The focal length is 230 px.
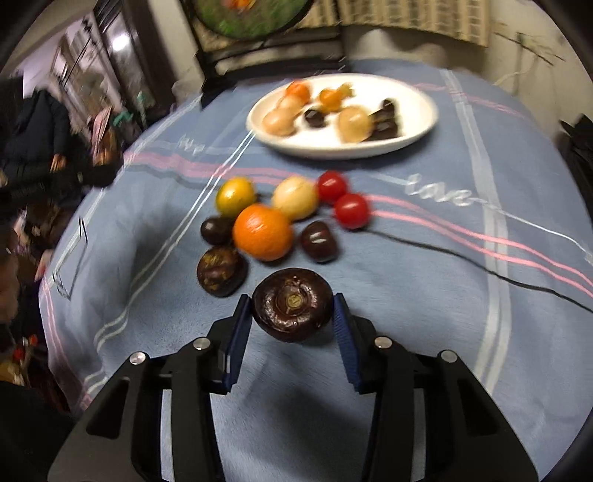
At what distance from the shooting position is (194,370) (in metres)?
0.06

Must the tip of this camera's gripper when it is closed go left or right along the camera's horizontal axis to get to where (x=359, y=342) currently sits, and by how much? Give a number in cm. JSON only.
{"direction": "right", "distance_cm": 2.4}

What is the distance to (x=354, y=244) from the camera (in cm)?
17.6

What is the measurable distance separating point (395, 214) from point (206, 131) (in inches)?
13.61

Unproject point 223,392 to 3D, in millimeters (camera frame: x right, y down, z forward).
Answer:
(-24, 51, 63)

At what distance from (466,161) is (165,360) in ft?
1.00

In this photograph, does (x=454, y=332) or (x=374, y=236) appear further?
(x=374, y=236)

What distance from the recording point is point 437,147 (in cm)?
21.0

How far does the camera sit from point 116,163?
0.15 metres

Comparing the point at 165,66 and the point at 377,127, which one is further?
the point at 165,66

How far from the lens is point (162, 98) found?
1144 millimetres

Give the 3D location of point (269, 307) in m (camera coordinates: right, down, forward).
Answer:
(-0.012, 0.033, 0.112)

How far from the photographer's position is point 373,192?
0.20 meters

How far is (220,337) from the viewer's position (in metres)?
0.08

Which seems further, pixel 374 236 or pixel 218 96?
pixel 218 96

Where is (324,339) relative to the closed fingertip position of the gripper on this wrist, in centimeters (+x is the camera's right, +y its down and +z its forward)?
(1.9, 2.7, 0.9)

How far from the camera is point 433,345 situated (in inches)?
4.61

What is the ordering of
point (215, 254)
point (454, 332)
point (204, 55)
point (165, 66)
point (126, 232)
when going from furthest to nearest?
point (165, 66) > point (204, 55) > point (126, 232) > point (215, 254) > point (454, 332)

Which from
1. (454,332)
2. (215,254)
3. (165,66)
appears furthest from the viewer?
(165,66)

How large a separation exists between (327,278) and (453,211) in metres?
0.13

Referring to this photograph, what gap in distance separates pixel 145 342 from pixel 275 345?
122 mm

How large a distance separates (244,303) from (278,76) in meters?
0.53

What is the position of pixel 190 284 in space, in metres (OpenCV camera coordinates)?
(-0.093, 0.038, 0.188)

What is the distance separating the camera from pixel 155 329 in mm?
164

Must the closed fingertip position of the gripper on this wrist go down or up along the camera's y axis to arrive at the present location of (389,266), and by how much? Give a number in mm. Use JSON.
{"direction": "up", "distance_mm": 19}

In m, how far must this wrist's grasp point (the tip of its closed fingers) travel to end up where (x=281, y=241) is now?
0.05

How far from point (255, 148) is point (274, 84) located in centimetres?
27.0
